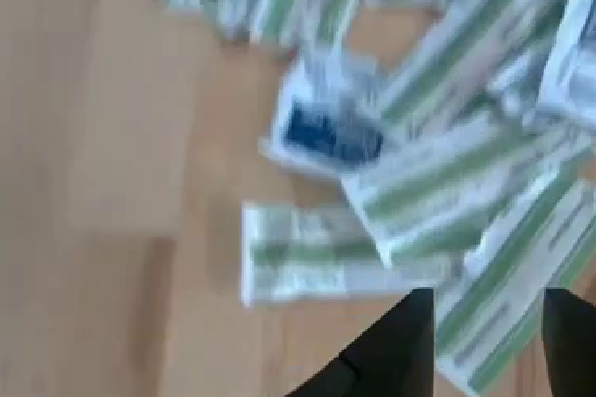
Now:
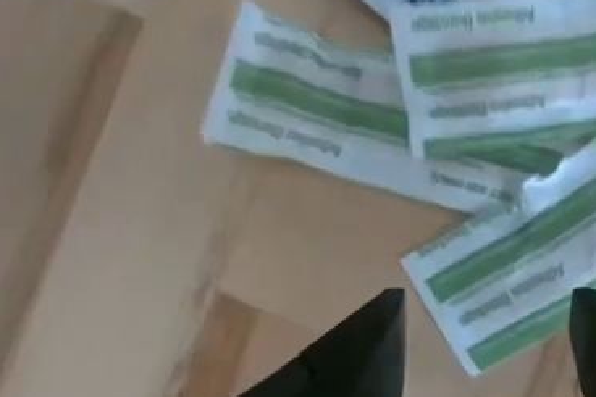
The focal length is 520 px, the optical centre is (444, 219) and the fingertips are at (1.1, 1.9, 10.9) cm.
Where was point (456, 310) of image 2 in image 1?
[451, 357]
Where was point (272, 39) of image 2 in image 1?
[269, 222]
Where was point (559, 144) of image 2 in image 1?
[477, 224]
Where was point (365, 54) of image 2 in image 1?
[332, 210]
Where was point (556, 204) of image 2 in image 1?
[489, 263]
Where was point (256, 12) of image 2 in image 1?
[253, 207]
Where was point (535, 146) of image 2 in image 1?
[462, 231]
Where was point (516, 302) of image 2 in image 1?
[487, 338]
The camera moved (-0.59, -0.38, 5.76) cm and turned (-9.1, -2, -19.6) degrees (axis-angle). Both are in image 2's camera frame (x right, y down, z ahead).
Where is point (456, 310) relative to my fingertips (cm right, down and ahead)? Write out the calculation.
Same point in image 1: (451, 357)
Lens distortion: small
Without the rotation = (451, 357) rotated by (9.1, 2, 19.6) degrees = (437, 271)
Shift in y = 271 - 310 = -39 px
Pixels from centre = 271 - 219 = 52 px
Depth = (focal length · move down - pixels from centre · move ahead) / shift = (520 · (-0.38) - 52 · 5.76) / (-39) = (-197.6 - 299.52) / (-39) = -497.12 / (-39) = 12.7 cm
Right of the camera = (x - centre x) · depth / focal length = (456 - 444) · 12.7 / 520 = 0.3 cm
Down from the camera = (y - centre y) · depth / focal length = (310 - 219) · 12.7 / 520 = 2.2 cm
Offset = (right, down, depth) - fingertips = (0.3, 2.2, 12.7) - (1.1, 1.9, 10.9) = (-0.8, 0.3, 1.8) cm
Between the fingers? no
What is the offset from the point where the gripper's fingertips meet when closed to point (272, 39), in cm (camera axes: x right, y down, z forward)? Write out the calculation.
Same point in image 1: (269, 222)
Lens distortion: small
Without the rotation = (269, 222) rotated by (9.1, 2, 19.6) degrees = (309, 84)
Shift in y = 84 - 39 = 45 px
Pixels from centre = 84 - 219 = -135 px
Depth = (focal length · move down - pixels from centre · move ahead) / shift = (520 · (-0.38) - (-135) · 5.76) / 45 = (-197.6 - (-777.6)) / 45 = 580 / 45 = 12.9 cm
Right of the camera = (x - centre x) · depth / focal length = (272 - 444) · 12.9 / 520 = -4.3 cm
Down from the camera = (y - centre y) · depth / focal length = (39 - 219) · 12.9 / 520 = -4.5 cm
Offset = (right, down, depth) - fingertips = (-4.3, -4.5, 12.9) - (1.1, 1.9, 10.9) = (-5.4, -6.4, 2.0) cm
Between the fingers? no
